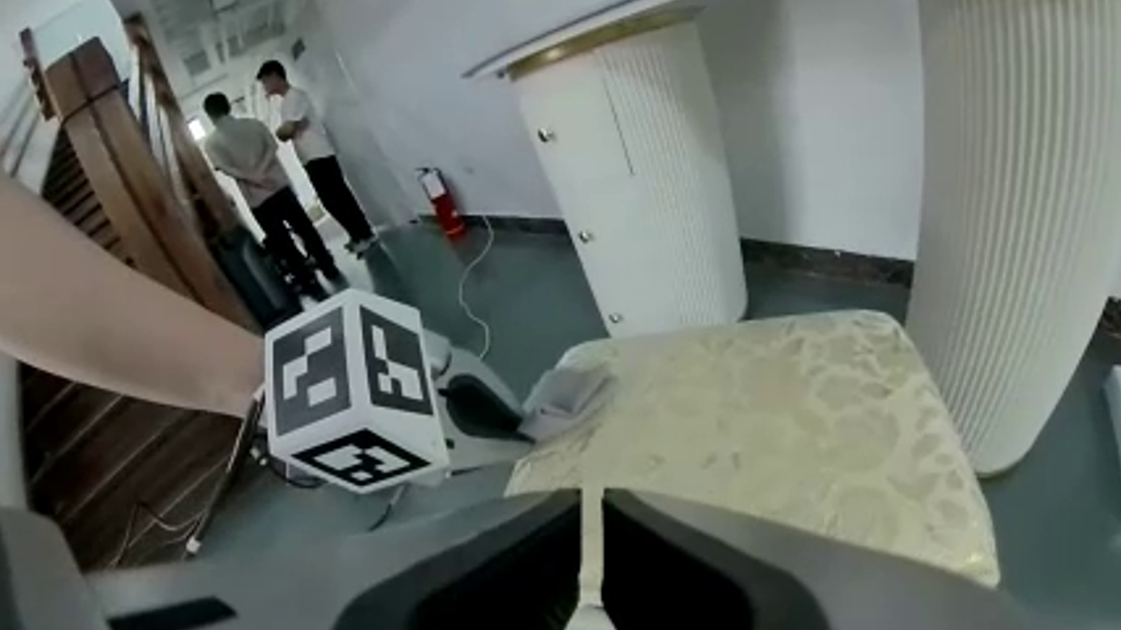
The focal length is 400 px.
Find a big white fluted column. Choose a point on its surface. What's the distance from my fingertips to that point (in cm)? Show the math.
Where the fingertips would meet: at (565, 474), depth ≈ 10.7 cm
Big white fluted column: at (620, 108), depth ≈ 64.9 cm
Forward = object depth - fingertip depth = 64.9 - 10.7 = 54.2 cm
Right of the fingertips ≈ 6.1 cm
Down from the fingertips ≈ -36.2 cm
Total distance = √(forward² + right² + down²) = √(54.2² + 6.1² + (-36.2)²) = 65.5 cm
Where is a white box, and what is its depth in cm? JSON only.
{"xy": [353, 402], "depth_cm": 14.9}
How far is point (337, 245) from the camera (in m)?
3.357
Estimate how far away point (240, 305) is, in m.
0.869
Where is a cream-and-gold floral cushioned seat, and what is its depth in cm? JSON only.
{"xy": [796, 421], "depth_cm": 25.9}
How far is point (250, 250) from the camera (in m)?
1.877
